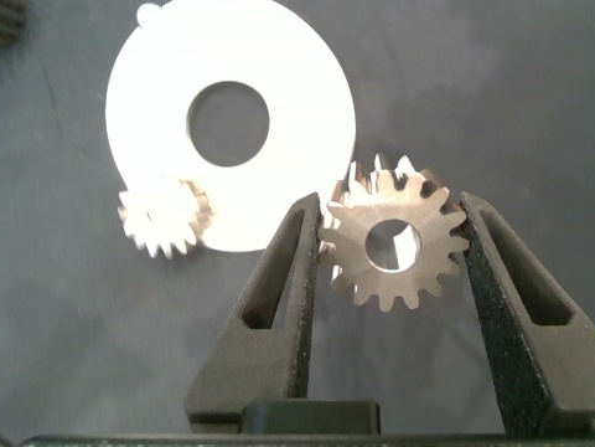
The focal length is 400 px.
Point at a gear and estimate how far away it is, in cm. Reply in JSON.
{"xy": [402, 194], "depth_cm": 10.7}
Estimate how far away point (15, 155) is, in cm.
23.6
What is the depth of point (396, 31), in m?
0.216
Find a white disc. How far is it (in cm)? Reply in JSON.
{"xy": [203, 42], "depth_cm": 21.7}
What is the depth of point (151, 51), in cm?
21.9
